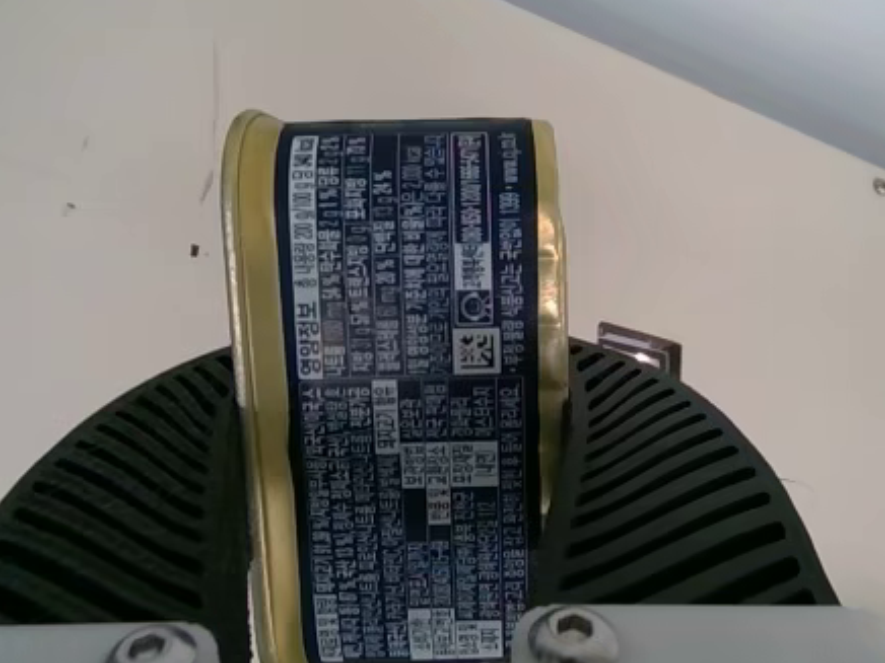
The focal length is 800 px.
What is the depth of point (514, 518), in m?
0.117
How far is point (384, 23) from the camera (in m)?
0.467
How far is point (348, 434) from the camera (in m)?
0.115
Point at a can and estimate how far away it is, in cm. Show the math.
Location: (394, 246)
Endpoints: (240, 401), (566, 376)
Span in the image = √((566 − 240)² + (401 − 376)²) = 327 px
Physical span ≈ 4.7 cm
Distance = focal length × physical span / span in the image = 800 × 4.7 / 327 = 11.5 cm
